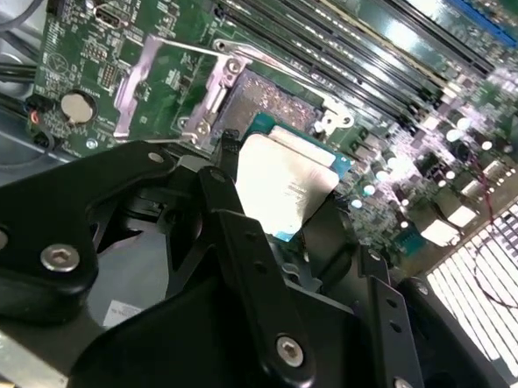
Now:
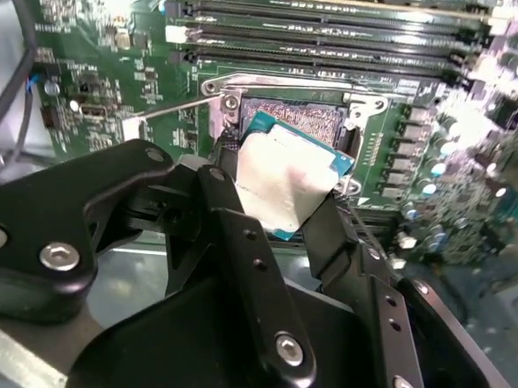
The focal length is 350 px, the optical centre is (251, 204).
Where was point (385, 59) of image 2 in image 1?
[365, 86]
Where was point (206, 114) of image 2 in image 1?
[208, 67]
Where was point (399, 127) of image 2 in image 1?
[353, 145]
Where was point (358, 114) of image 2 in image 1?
[329, 121]
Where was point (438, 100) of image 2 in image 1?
[389, 135]
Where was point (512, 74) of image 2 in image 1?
[443, 137]
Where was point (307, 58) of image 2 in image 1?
[310, 58]
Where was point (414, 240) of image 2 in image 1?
hidden
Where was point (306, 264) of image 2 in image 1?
hidden
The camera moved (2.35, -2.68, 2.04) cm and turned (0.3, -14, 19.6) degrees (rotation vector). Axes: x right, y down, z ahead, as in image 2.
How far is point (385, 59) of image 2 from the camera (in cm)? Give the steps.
In image 1: (365, 86)
Lens distortion: small
With the camera's turn undone = (365, 86) rotated by (-0.3, 14, -19.6) degrees = (414, 26)
Shift in y = 26 - 59 = -33 px
Pixels from centre = 26 - 204 = -178 px
Depth = (focal length · move down - pixels from centre · move ahead) / shift = (350 · (-2.68) - (-178) · 2.04) / (-33) = (-938 - (-363.12)) / (-33) = -574.88 / (-33) = 17.4 cm
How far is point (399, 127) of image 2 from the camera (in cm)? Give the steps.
In image 1: (353, 145)
Lens distortion: small
With the camera's turn undone = (353, 145) rotated by (-0.3, 14, -19.6) degrees = (424, 92)
Shift in y = 92 - 127 = -35 px
Pixels from centre = 92 - 204 = -112 px
Depth = (focal length · move down - pixels from centre · move ahead) / shift = (350 · (-2.68) - (-112) · 2.04) / (-35) = (-938 - (-228.48)) / (-35) = -709.52 / (-35) = 20.3 cm
